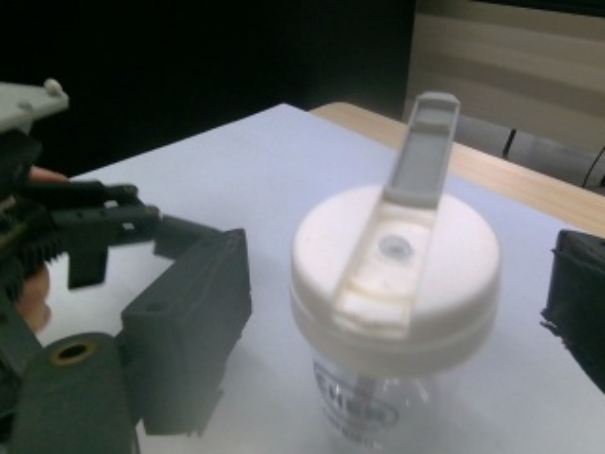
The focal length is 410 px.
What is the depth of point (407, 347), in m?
0.131
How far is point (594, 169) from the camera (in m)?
1.669
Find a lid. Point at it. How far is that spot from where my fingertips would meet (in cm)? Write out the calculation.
Where the fingertips would meet: at (394, 250), depth ~ 11.2 cm
Lid: at (394, 260), depth ~ 14.8 cm
Forward = object depth - fingertip depth = 14.8 - 11.2 = 3.6 cm
Right of the fingertips ~ 0.3 cm
Down from the fingertips ~ 0.6 cm
Distance = sqrt(forward**2 + right**2 + down**2) = sqrt(3.6**2 + 0.3**2 + 0.6**2) = 3.7 cm
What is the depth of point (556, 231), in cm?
34.0
